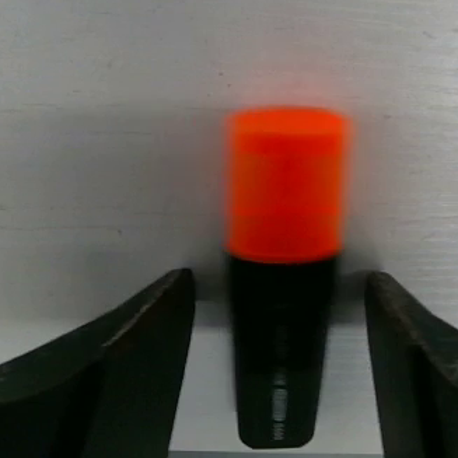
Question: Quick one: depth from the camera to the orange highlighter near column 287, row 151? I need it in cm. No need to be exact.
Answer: Its depth is about 12 cm.

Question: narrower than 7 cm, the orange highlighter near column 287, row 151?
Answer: Yes

